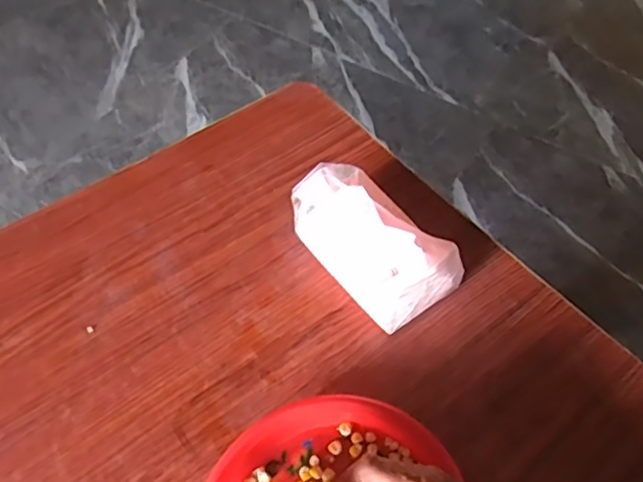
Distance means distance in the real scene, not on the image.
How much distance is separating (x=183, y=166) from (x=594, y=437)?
51.2cm

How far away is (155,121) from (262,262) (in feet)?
3.227

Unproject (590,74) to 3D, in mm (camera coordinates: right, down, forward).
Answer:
(817, -505, 1691)

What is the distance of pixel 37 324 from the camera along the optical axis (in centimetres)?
57.4

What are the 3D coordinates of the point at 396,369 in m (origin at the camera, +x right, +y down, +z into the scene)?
(0.069, 0.117, 0.522)

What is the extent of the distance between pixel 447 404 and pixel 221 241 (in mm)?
289

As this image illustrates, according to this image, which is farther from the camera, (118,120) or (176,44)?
(176,44)

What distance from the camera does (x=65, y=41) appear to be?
66.80 inches

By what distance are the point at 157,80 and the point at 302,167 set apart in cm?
103.5

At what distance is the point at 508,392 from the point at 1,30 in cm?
175.1

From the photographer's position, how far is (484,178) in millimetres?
1345

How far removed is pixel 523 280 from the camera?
1.864 ft

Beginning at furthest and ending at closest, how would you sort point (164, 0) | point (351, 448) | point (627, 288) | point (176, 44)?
1. point (164, 0)
2. point (176, 44)
3. point (627, 288)
4. point (351, 448)

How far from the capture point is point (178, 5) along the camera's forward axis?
181.7 cm

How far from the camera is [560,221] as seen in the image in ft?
4.096

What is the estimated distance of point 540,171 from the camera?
4.439 ft

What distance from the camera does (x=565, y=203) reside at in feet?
4.243

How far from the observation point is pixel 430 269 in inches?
19.43

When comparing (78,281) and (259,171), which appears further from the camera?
(259,171)

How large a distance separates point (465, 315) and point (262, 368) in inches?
7.83

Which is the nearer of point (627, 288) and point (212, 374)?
point (212, 374)

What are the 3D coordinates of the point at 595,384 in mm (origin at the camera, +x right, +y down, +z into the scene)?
(246, 128, 497)

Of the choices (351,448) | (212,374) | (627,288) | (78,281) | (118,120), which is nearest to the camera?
(351,448)
